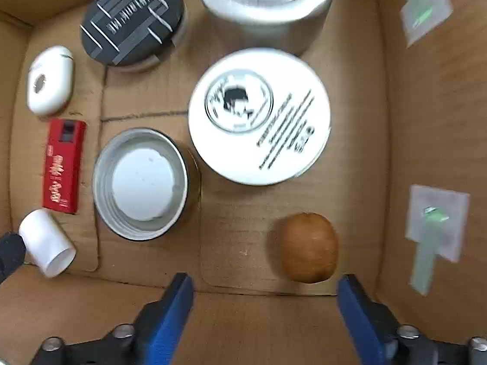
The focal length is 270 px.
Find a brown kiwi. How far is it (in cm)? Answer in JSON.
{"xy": [308, 246], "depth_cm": 13.6}
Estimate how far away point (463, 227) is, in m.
0.088
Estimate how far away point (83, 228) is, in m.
0.168
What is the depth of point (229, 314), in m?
0.149
